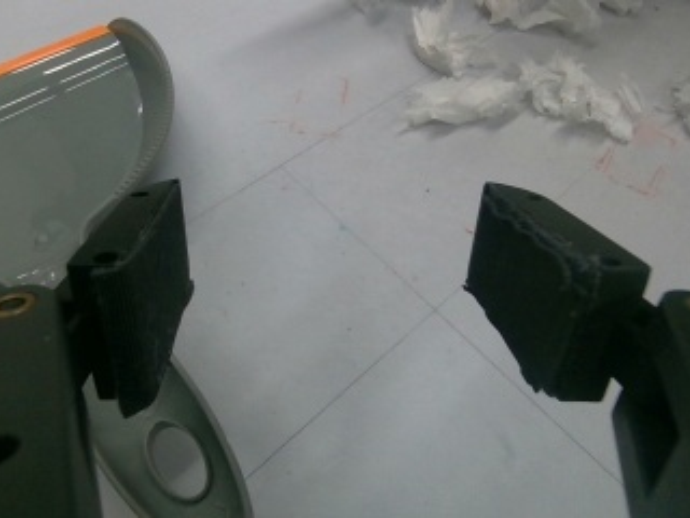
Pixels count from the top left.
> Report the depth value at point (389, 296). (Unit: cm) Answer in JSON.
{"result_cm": 17.9}
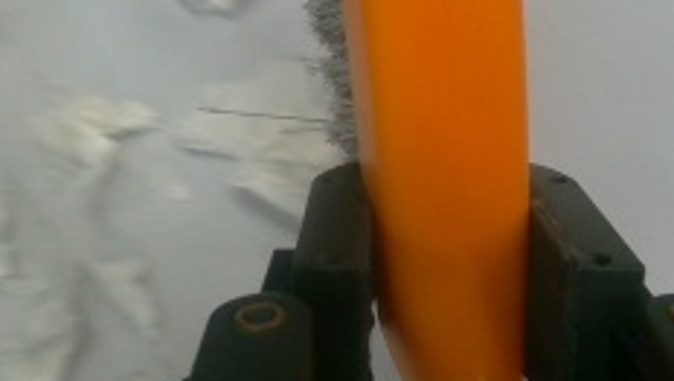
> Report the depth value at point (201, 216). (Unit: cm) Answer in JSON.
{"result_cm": 20.1}
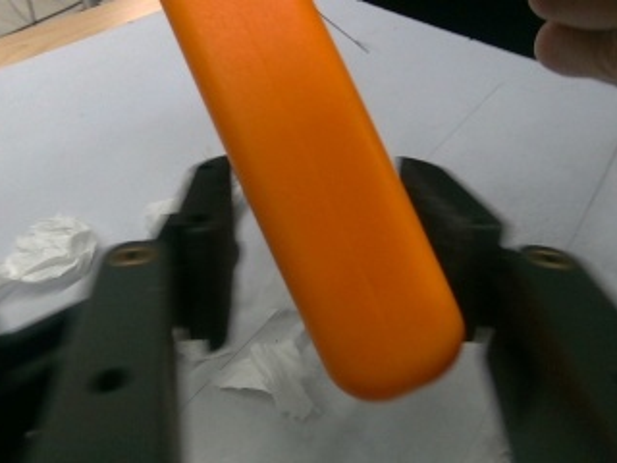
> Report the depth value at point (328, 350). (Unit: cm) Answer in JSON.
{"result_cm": 7.1}
